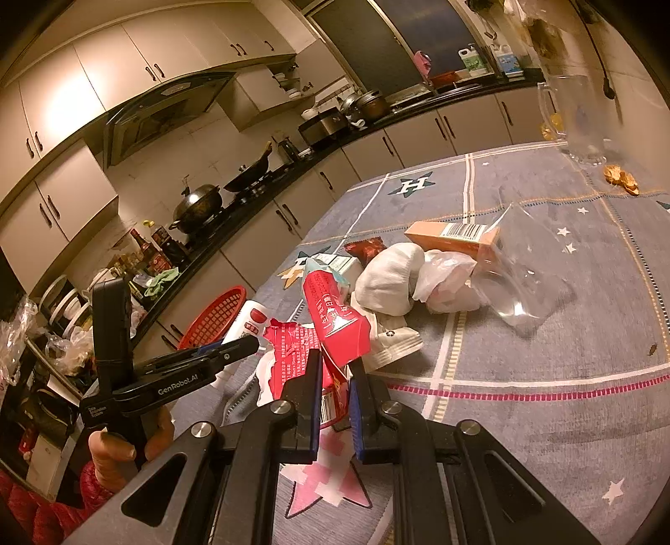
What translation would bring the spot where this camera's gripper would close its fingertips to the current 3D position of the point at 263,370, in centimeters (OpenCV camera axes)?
(-4.5, 1.7, 3.1)

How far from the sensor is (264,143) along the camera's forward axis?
5.764 ft

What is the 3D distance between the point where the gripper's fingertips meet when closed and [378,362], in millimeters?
67

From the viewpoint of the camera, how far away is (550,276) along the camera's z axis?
0.161 m

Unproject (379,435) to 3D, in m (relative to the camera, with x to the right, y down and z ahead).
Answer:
(0.015, 0.044, 0.067)

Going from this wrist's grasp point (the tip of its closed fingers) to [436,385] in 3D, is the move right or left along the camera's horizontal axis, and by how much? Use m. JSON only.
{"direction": "right", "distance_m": 0.078}

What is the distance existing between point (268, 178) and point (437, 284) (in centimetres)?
151.4

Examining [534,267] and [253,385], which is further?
[253,385]

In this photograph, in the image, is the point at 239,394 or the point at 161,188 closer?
the point at 239,394

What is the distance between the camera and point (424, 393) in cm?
17.0

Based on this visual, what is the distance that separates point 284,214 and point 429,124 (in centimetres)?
99.5

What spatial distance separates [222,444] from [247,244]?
3.675 feet

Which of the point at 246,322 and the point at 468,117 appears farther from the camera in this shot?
the point at 468,117

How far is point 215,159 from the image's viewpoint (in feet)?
4.814

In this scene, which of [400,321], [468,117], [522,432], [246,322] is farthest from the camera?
[468,117]

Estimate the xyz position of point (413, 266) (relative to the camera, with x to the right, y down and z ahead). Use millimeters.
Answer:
(67, -19, 200)

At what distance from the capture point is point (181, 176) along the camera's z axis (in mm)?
1305

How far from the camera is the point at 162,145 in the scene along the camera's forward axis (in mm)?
1180

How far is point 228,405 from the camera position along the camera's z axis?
0.258m

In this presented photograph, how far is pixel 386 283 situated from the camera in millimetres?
205

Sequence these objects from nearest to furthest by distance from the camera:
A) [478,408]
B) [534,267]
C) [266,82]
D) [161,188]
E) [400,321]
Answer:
[478,408]
[534,267]
[400,321]
[161,188]
[266,82]

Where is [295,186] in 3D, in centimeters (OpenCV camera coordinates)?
(-18.9, -55.9, 131.1)

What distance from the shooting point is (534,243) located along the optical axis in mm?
159

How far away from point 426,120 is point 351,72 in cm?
98.8

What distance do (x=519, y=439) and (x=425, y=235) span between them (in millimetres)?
200

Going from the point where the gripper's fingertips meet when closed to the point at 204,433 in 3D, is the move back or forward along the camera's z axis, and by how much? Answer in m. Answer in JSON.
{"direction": "back", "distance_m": 0.070}

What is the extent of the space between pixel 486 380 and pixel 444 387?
32 mm
